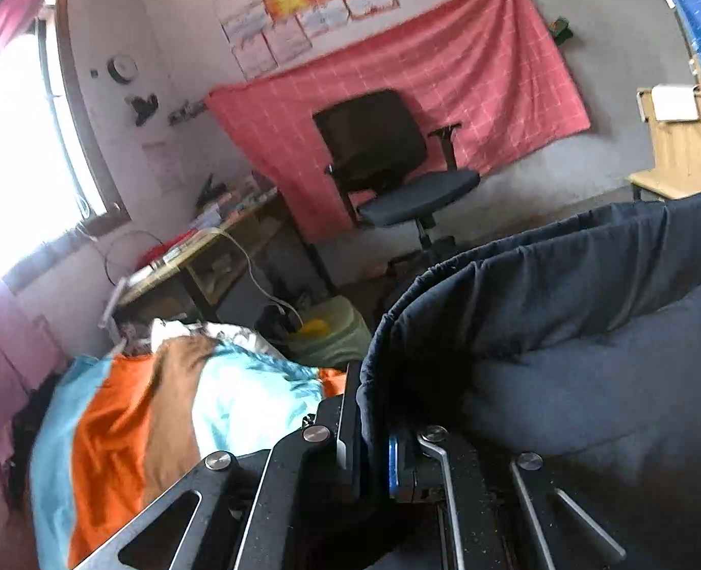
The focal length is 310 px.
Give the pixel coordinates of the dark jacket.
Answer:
(596,336)

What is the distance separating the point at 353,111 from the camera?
1.29 metres

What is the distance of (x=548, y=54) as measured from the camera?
1112mm

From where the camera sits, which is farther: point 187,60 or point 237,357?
point 187,60

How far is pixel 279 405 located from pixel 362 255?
144.5 centimetres

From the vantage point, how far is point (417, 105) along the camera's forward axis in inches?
53.62

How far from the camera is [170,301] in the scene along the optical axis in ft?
2.33

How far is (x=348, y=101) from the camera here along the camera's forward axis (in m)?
1.29

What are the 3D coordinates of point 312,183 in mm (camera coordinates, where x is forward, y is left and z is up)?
(1528, 195, 514)

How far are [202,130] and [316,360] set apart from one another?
4.622 feet

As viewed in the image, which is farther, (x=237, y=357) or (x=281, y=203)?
(x=281, y=203)

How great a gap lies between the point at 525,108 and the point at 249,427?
1840 mm

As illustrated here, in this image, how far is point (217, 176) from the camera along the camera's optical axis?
1331 mm

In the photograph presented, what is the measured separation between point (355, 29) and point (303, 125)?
2.022 ft

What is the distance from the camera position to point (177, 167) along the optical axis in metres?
1.30

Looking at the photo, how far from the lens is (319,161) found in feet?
4.87

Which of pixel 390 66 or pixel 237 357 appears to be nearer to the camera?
pixel 237 357

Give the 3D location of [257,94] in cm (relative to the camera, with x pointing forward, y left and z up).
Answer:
(134.2, 49.0, 97.5)
